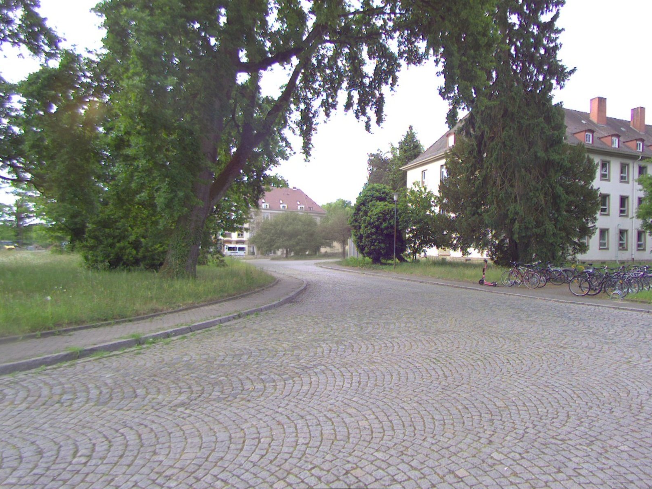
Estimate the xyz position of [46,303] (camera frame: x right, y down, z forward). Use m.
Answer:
(-5.20, 1.06, 7.73)

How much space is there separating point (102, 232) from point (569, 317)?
69.4ft

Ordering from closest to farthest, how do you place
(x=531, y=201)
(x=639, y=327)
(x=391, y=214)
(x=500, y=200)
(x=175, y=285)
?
(x=639, y=327)
(x=175, y=285)
(x=500, y=200)
(x=531, y=201)
(x=391, y=214)

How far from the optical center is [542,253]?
22952 millimetres

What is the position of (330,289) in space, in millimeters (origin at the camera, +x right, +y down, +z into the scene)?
(165, 1621, 14879)

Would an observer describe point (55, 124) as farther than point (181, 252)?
No

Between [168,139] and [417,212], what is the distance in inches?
945

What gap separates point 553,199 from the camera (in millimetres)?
22744

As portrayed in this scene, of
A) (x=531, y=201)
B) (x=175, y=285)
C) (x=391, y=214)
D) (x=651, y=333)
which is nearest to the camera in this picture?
(x=651, y=333)

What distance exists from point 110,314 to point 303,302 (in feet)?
16.6

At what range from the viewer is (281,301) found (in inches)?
482

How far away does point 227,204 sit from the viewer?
123 feet

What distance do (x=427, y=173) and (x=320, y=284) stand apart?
1341 inches

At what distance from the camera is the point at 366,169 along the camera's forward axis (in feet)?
260

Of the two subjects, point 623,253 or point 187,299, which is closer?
point 187,299

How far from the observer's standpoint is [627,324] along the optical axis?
313 inches

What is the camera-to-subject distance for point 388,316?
8963 mm

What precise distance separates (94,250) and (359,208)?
773 inches

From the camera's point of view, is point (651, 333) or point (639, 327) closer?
point (651, 333)

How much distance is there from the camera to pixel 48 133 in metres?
12.8

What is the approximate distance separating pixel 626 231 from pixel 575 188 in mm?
24968

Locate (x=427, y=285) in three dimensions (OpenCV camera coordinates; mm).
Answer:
(4167, 1639, 16267)

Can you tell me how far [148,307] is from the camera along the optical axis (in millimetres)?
9254
